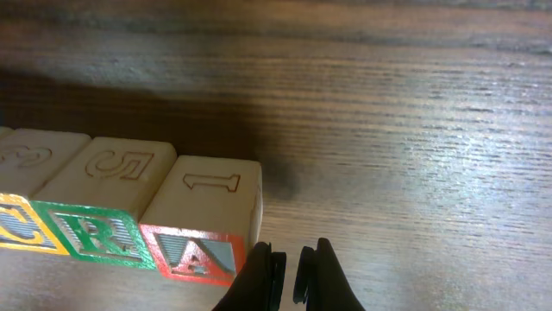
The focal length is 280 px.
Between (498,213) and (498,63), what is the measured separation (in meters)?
0.06

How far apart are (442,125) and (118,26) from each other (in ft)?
0.31

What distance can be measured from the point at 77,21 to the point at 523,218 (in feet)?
0.51

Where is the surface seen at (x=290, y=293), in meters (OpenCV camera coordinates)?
(0.009, 0.076, 0.153)

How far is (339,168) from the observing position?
0.314ft

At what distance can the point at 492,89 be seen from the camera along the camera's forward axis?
73mm

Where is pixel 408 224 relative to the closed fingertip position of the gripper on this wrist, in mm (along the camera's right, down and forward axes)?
(52, -8, 13)

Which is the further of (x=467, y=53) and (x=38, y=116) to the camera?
(x=38, y=116)

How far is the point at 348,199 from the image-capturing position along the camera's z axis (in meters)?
0.10

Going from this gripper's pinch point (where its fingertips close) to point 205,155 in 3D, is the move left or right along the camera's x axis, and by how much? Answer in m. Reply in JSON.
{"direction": "left", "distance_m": 0.024}

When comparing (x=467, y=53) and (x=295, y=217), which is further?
(x=295, y=217)

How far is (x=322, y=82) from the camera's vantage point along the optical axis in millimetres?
77

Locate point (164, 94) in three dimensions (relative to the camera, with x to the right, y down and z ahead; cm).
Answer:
(-3.4, -1.8, 8.6)

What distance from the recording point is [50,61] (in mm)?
84

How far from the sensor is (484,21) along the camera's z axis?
6.4cm

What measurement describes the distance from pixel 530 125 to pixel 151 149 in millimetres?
113

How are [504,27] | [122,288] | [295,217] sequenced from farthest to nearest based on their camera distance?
[122,288], [295,217], [504,27]

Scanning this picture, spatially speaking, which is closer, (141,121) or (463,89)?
(463,89)

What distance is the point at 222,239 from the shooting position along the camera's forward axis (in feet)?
0.24

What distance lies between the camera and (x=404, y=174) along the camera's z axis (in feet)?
0.31

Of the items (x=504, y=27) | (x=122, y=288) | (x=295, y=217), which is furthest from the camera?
(x=122, y=288)

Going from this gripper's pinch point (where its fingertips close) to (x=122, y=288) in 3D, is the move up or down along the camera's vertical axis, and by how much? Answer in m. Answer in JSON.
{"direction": "down", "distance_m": 0.052}

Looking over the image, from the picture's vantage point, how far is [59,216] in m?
0.08

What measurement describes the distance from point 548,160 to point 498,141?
0.70 inches

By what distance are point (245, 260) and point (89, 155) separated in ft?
0.20

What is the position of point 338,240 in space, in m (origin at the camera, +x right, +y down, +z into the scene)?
(0.028, 0.037, 0.120)

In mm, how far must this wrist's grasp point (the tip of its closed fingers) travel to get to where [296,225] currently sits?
25
